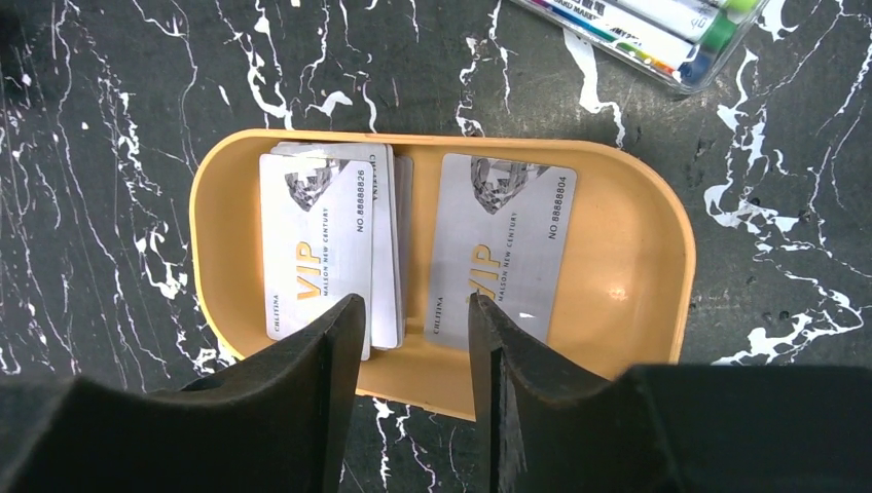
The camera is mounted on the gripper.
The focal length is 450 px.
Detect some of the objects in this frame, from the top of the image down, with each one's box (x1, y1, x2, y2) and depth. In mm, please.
clear plastic marker box: [513, 0, 768, 93], 143 mm
orange plastic tray: [189, 129, 696, 419], 170 mm
white VIP card: [271, 142, 402, 349], 185 mm
white VIP card: [425, 154, 577, 350], 182 mm
white VIP card: [260, 154, 373, 359], 185 mm

